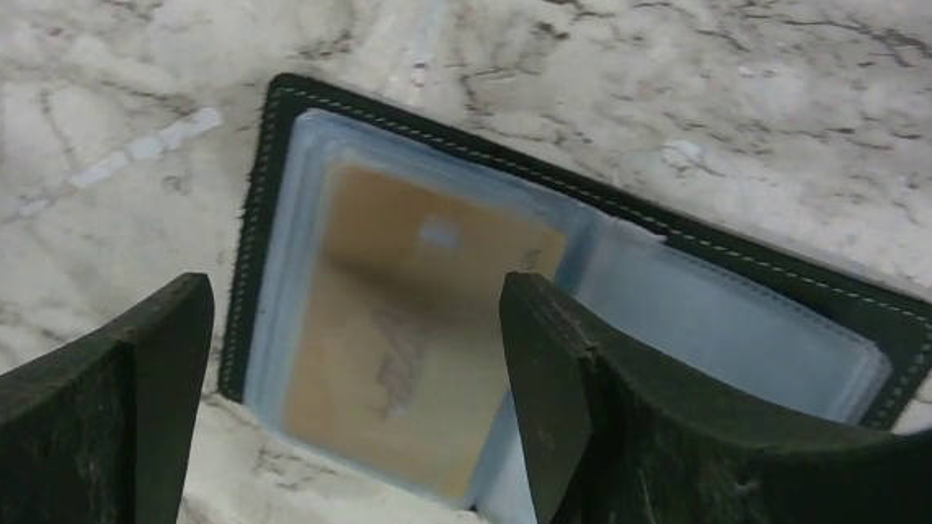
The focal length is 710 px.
Query: What advance is still needed to bring the fingertips level with the card holder at <402, 211>? (Unit: meters) Round it. Reply in plain English.
Result: 0.02 m along the approach axis.
Query: Work out how far the gripper fingertips are from the tan credit card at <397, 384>. (Unit: meters) Round it. Reply in plain English.
Result: roughly 0.04 m
Query: To get my fingers lined up with the card holder at <402, 211>, which way and how far do I move sideways? (Unit: meters) Round it. Reply in plain English.
Result: 0.01 m right or so.
